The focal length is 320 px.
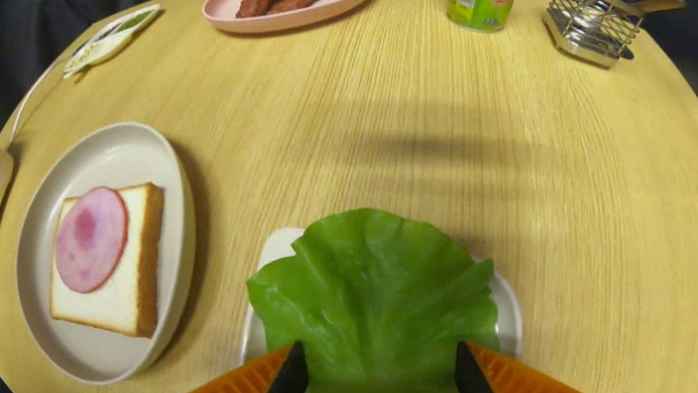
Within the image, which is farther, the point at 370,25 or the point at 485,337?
the point at 370,25

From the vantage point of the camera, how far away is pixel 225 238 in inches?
7.50

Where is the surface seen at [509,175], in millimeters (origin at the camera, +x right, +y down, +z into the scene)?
(100, -17, 187)

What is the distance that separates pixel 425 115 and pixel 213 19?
0.842ft

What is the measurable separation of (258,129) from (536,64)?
0.811 feet

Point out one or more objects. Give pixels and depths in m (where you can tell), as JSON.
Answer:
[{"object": "pale wooden tabletop", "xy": [384, 117], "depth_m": 0.218}, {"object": "leafy greens", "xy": [374, 316], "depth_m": 0.132}, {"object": "plate", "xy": [86, 350]}, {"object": "bread", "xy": [121, 301], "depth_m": 0.157}]

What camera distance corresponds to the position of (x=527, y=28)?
26.7 centimetres

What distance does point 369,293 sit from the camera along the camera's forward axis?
5.39 inches

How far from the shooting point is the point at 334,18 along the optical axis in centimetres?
29.0

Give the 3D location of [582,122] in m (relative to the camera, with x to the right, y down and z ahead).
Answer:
(0.181, -0.072, 0.203)

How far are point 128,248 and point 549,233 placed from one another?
26.2 cm

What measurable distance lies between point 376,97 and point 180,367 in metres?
0.248

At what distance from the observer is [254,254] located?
184 millimetres

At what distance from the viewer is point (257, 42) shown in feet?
0.929

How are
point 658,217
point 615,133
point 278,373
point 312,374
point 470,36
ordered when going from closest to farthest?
point 278,373
point 312,374
point 658,217
point 615,133
point 470,36

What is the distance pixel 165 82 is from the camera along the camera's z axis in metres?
0.274

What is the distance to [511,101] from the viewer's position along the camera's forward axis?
0.216 metres

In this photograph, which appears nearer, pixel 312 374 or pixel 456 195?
pixel 312 374
